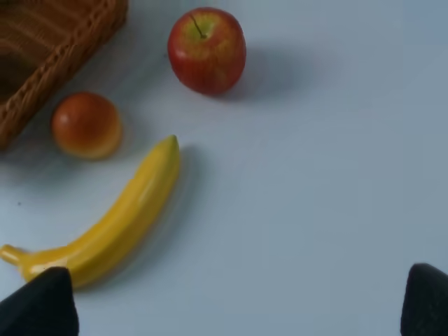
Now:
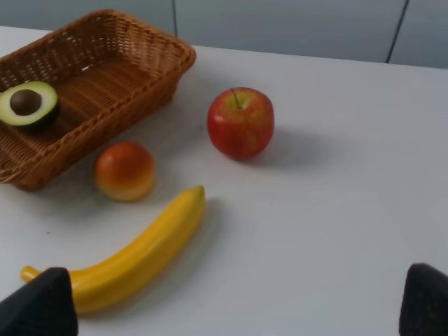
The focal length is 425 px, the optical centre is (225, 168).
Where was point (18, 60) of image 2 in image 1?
out of view
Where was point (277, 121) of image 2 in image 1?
[250, 38]
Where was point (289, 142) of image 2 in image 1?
[265, 64]
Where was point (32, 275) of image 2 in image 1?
[13, 256]
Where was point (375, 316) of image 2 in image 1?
[360, 254]
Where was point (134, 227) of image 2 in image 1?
[109, 187]
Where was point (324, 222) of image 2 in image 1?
[307, 158]
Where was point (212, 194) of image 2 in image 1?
[186, 142]
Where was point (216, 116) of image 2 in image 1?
[178, 51]
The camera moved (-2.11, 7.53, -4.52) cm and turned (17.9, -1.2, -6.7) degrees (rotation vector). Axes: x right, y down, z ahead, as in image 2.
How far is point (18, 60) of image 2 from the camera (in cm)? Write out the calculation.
Same point in image 1: out of view, so can't triangulate
Depth ≈ 57.4 cm
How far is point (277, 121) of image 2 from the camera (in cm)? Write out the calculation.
Same point in image 1: (250, 38)
Lens distortion: small
With the camera's turn undone = (250, 38) rotated by (-17.9, 1.2, 6.7) degrees = (265, 178)
Parallax in y = 178 - 121 = 57 px
Pixels from centre = 178 - 168 = 10 px
Depth = (focal length · move down - pixels from centre · move ahead) / parallax = (425 · 7.53 - 10 · (-4.52)) / 57 = (3200.25 - (-45.2)) / 57 = 3245.45 / 57 = 56.9 cm
